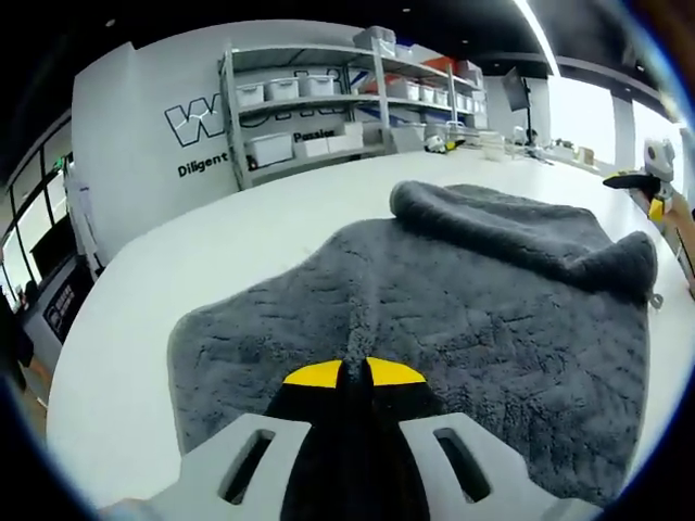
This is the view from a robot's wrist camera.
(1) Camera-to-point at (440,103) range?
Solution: 257.5 cm.
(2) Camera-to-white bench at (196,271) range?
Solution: 25.3 cm.
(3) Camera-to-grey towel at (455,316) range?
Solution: 13.4 cm.
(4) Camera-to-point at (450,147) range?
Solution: 91.5 cm.
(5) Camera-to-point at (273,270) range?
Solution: 23.2 cm.
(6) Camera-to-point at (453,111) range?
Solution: 272.3 cm.
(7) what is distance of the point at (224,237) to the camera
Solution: 34.0 cm.
